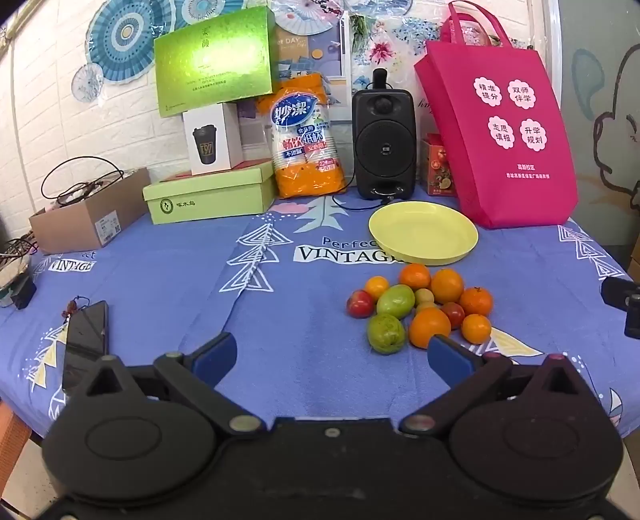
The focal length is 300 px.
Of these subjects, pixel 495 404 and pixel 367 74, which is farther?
pixel 367 74

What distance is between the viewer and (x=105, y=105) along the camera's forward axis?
571 mm

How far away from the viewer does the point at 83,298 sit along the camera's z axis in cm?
38.3

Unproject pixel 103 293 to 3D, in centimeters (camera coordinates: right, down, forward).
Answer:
(-38.2, 4.9, 39.4)

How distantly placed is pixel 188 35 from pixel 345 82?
379mm

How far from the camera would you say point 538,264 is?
0.396 meters

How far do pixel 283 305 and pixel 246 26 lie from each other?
551 millimetres

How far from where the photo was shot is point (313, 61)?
56.0 centimetres

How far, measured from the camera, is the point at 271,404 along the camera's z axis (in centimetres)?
24.6

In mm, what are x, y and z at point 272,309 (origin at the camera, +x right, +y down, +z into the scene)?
(-71, 55, 355)

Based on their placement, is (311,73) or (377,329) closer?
(377,329)

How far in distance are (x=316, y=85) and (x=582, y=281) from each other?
648mm

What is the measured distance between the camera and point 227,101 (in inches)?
20.87

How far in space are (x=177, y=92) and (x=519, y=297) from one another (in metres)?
0.744

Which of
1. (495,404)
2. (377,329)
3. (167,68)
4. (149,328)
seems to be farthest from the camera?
(167,68)

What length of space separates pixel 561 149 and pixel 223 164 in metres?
0.739

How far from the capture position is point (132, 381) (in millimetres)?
67

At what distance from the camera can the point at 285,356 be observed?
29.5 centimetres

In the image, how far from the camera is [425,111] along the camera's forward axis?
0.617 metres

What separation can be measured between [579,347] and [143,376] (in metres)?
0.392

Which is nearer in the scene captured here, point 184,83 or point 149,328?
point 149,328

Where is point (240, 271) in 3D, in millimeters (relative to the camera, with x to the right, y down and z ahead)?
(-133, 11, 425)

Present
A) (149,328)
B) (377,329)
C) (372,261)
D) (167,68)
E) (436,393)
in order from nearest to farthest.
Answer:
1. (436,393)
2. (377,329)
3. (149,328)
4. (372,261)
5. (167,68)
